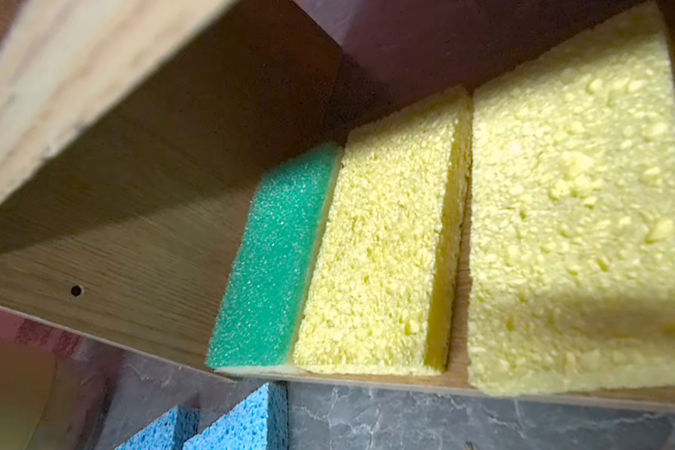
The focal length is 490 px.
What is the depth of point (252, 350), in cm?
24.1
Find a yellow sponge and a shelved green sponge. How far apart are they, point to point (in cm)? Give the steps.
Yellow sponge: at (601, 294), depth ≈ 14.0 cm
Shelved green sponge: at (267, 286), depth ≈ 25.3 cm
Gap across the image ≈ 12.7 cm
Depth gap = 25.3 − 14.0 = 11.3 cm
Distance = √(gap across the image² + depth gap²) = √(12.7² + 11.3²) = 17.0 cm
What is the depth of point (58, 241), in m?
0.247
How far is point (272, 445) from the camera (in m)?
0.244
